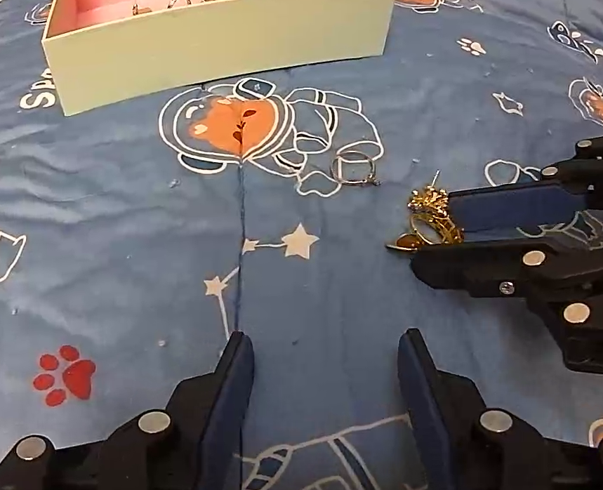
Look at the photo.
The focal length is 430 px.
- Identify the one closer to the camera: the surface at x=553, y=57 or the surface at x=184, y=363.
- The surface at x=184, y=363.
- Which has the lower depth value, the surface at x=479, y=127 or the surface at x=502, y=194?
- The surface at x=502, y=194.
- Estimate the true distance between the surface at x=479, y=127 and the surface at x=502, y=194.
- 69 millimeters.
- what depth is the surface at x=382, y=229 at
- 162 millimeters.
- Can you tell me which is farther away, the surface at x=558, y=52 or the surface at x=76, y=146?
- The surface at x=558, y=52.
